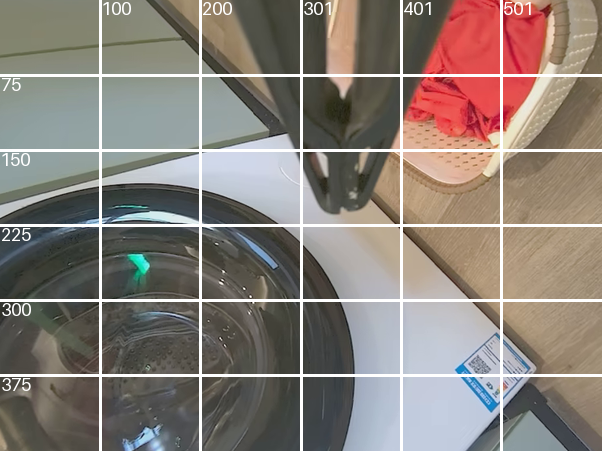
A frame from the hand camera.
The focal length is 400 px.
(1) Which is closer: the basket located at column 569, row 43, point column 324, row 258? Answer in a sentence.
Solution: Between the basket located at column 569, row 43 and point column 324, row 258, the one more in the foreground is the basket located at column 569, row 43.
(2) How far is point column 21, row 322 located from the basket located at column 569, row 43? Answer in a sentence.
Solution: The distance from point column 21, row 322 to the basket located at column 569, row 43 is 606 millimeters.
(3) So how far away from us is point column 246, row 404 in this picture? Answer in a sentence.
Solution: In this image, the depth of point column 246, row 404 is roughly 445 millimeters.
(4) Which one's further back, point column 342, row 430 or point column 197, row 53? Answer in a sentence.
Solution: Depth comparison of point column 342, row 430 and point column 197, row 53: the farther is point column 197, row 53.
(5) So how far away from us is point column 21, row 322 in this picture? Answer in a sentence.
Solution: From where the picture was taken, point column 21, row 322 is about 462 millimeters away.
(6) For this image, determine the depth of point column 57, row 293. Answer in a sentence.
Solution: From the look of it, point column 57, row 293 is 491 millimeters from the camera.
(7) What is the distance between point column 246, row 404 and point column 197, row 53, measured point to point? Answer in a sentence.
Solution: The segment joining point column 246, row 404 and point column 197, row 53 has a length of 857 millimeters.
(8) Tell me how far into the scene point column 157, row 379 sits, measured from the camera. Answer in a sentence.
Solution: Measured from the camera, point column 157, row 379 is 465 millimeters away.
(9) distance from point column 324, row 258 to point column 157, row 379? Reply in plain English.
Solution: Straight-line distance, point column 324, row 258 to point column 157, row 379: 272 millimeters.
